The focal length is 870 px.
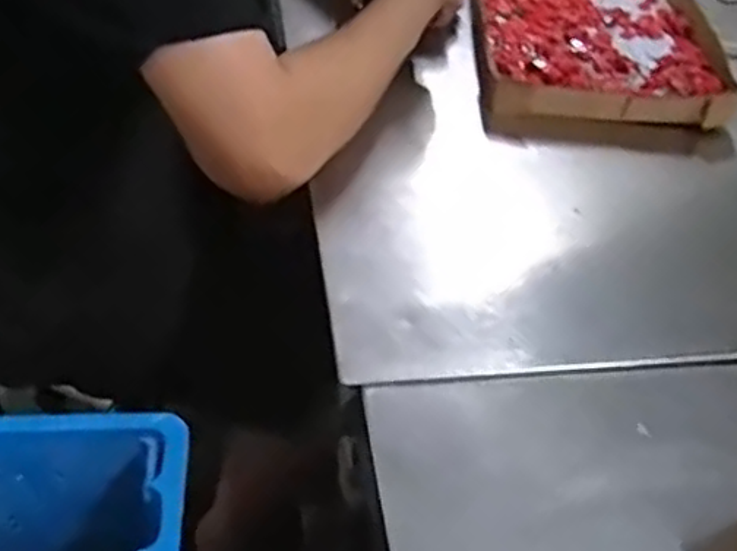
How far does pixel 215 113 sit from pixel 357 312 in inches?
6.71

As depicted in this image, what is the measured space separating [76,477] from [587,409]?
455 mm

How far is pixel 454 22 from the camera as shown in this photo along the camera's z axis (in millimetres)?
899

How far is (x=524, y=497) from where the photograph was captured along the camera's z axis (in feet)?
1.640

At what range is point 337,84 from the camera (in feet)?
2.124

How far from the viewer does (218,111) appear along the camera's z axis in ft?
1.973

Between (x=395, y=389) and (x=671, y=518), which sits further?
(x=395, y=389)

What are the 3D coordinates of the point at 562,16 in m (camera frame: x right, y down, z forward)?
(0.209, -0.279, 0.925)

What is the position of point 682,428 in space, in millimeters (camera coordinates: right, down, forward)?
(189, 92, 530)

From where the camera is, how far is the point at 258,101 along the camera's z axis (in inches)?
24.07

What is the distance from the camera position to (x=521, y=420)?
536 mm

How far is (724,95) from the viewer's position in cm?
78.5

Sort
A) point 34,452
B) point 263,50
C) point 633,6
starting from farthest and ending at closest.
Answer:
point 633,6 > point 34,452 > point 263,50

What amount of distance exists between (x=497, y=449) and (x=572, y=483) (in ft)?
0.151

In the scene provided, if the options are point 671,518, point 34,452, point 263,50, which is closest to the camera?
point 671,518

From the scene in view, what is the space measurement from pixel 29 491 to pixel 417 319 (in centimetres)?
40.5

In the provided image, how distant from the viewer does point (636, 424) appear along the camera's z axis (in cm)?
53.3

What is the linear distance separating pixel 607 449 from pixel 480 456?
3.00 inches

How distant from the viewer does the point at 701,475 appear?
0.504m

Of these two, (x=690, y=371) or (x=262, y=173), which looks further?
(x=262, y=173)

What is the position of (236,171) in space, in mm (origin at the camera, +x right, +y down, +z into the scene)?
(-96, -75, 625)

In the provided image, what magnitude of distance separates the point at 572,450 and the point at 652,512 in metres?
0.056

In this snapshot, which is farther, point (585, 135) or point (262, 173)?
point (585, 135)
